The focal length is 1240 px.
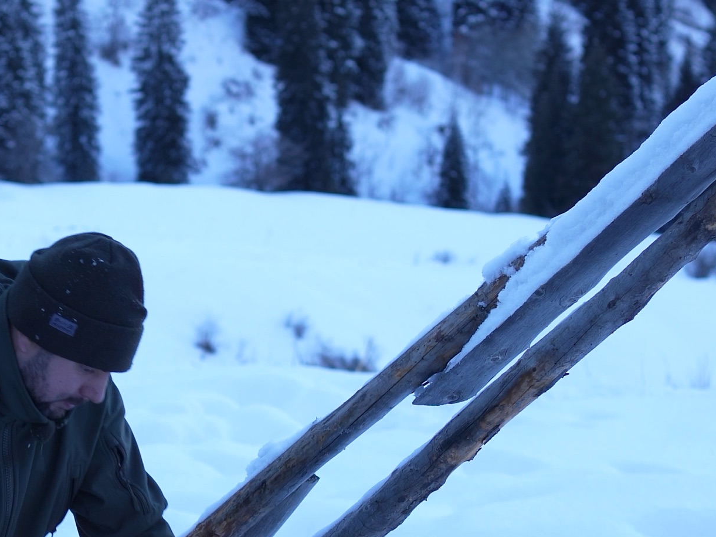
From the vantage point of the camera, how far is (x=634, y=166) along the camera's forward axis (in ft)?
9.35

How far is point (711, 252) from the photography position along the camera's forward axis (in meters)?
23.0

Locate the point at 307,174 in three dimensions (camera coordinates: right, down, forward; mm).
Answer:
(-1518, -2580, 35472)

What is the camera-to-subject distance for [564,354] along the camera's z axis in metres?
2.89

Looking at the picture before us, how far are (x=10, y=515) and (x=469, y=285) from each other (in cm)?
1337

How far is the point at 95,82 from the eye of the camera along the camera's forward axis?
3308 centimetres

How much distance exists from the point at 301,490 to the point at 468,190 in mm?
35458

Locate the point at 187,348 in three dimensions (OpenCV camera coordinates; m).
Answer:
(-1.64, 0.77, 11.79)

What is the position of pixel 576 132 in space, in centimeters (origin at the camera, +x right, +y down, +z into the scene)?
(589, -370, 3684)

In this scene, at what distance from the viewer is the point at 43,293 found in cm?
226

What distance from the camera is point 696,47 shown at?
51.5m

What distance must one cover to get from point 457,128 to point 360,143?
3516 millimetres

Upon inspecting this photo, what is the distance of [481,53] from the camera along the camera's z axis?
46673 mm

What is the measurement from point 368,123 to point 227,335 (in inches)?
1149

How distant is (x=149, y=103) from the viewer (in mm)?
32920

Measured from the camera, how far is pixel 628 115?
4329cm
